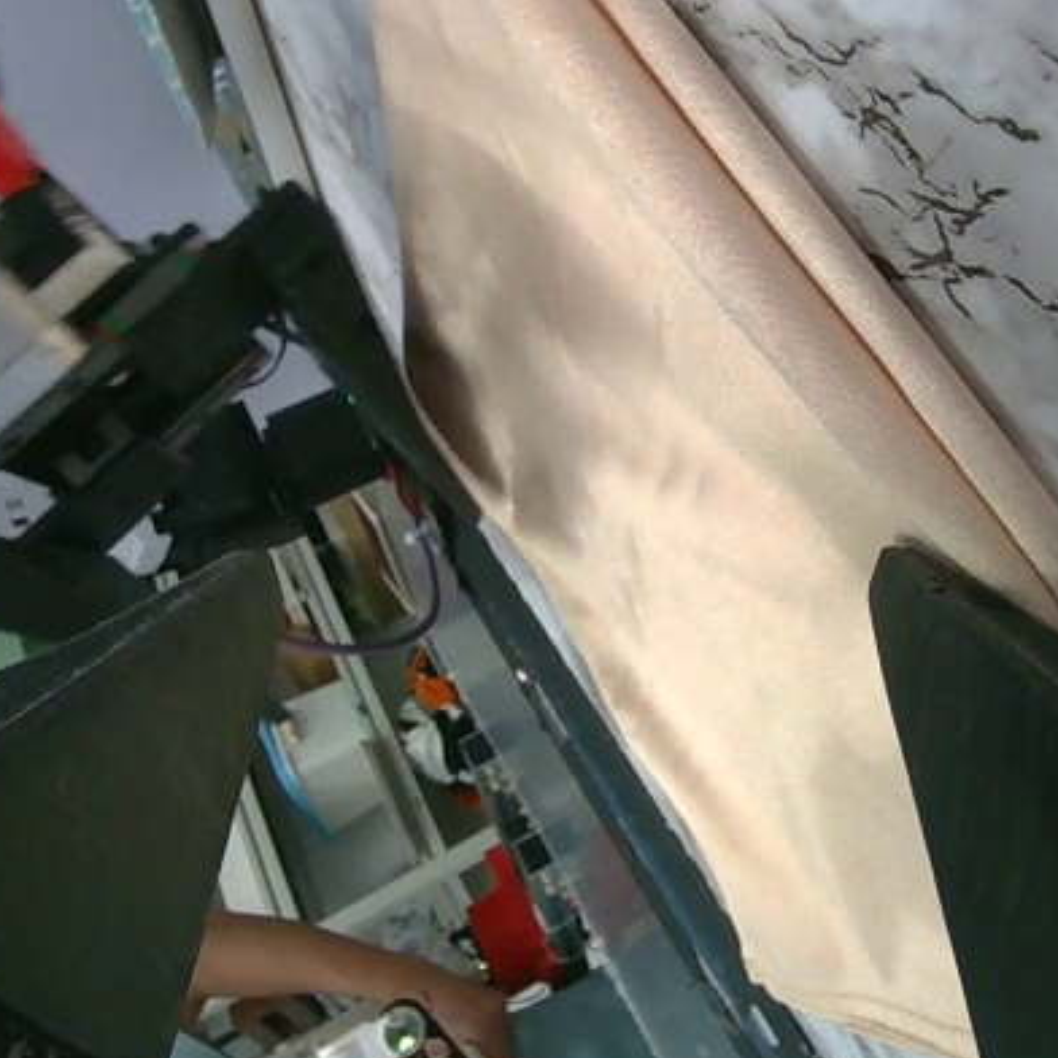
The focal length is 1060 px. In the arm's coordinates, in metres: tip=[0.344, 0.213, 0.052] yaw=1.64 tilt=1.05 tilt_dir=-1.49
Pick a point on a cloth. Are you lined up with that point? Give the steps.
Cloth: pixel (673, 381)
Going straight down, the gripper lands at: (803, 460)
Error right in the picture ≈ -0.037 m
Error up in the picture ≈ -0.017 m (measured in the arm's xy plane; from this camera angle, the point appears above the landing spot)
Picture right, in the arm's axes = (cos(yaw), sin(yaw)) = (cos(1.64), sin(1.64)) = (-0.069, 0.998)
Picture up, in the arm's axes = (-sin(yaw), cos(yaw)) = (-0.998, -0.069)
Move = error right · picture right + error up · picture up = -0.037 · (-0.069, 0.998) + (-0.017) · (-0.998, -0.069) = (0.020, -0.036) m
New position = tip + move = (0.344, 0.213) + (0.020, -0.036) = (0.364, 0.177) m
Length of the move = √(0.020² + (-0.036)²) = 0.041 m
Lined up (within 0.02 m)? 0.041 ≥ 0.02, so no
